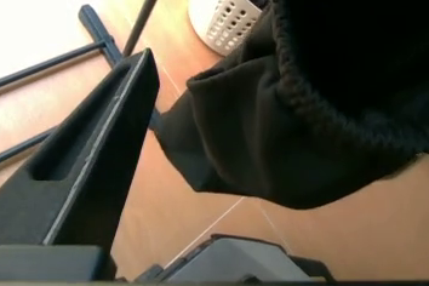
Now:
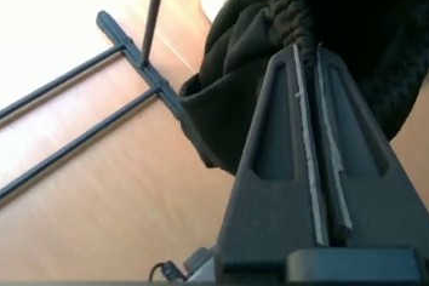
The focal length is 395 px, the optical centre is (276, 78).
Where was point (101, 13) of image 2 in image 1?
[84, 7]
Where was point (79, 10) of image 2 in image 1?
[60, 0]
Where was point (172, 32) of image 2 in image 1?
[156, 38]
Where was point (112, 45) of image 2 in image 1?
[91, 41]
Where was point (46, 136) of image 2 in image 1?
[7, 127]
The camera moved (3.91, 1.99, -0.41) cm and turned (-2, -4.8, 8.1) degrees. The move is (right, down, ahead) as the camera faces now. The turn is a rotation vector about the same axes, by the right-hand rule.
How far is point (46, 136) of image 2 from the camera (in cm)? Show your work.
Match in image 1: (7, 127)
Lens distortion: too large to triangulate
Estimated depth ≈ 93.3 cm
